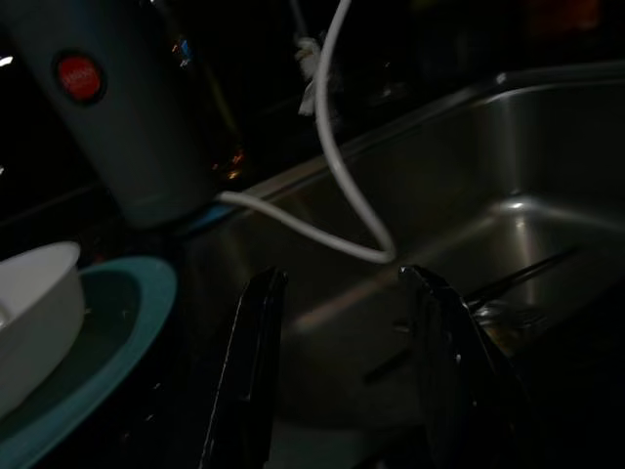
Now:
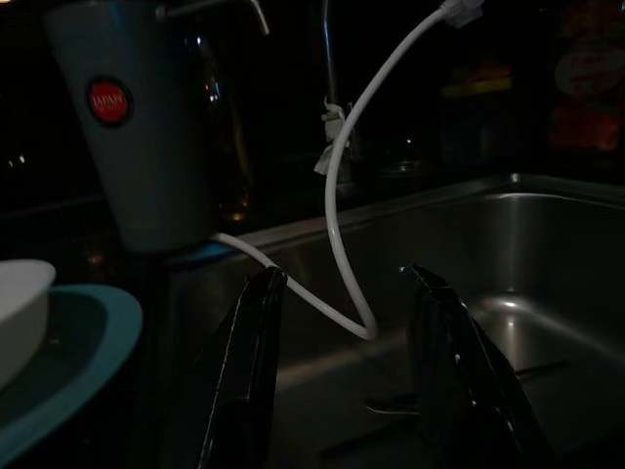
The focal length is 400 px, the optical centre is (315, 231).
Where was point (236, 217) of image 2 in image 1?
[233, 174]
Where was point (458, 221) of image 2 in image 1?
[452, 133]
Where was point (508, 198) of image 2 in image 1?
[498, 100]
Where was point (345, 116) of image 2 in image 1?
[320, 49]
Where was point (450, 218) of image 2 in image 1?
[444, 132]
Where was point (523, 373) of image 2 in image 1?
[537, 266]
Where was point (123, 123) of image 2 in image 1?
[100, 98]
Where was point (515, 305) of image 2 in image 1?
[521, 205]
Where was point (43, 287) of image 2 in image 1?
[69, 266]
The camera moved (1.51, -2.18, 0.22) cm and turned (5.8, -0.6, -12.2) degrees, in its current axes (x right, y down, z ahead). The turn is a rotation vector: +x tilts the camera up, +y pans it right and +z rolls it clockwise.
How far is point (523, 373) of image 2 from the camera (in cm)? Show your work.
In image 1: (537, 266)
Lens distortion: small
Without the rotation = (537, 266) rotated by (-5.8, 0.6, 12.2) degrees = (530, 355)
Disparity in y = 355 - 373 = -18 px
Pixels from centre = 355 - 231 = 124 px
Depth = (focal length * move down - pixels from centre * move ahead) / disparity = (400 * (-2.18) - 124 * 0.22) / (-18) = (-872 - 27.28) / (-18) = -899.28 / (-18) = 50.0 cm
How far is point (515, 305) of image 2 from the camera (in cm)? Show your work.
In image 1: (521, 205)
Lens distortion: small
Without the rotation = (521, 205) rotated by (-5.8, 0.6, 12.2) degrees = (524, 290)
Disparity in y = 290 - 305 = -15 px
Pixels from centre = 290 - 231 = 59 px
Depth = (focal length * move down - pixels from centre * move ahead) / disparity = (400 * (-2.18) - 59 * 0.22) / (-15) = (-872 - 12.98) / (-15) = -884.98 / (-15) = 59.0 cm
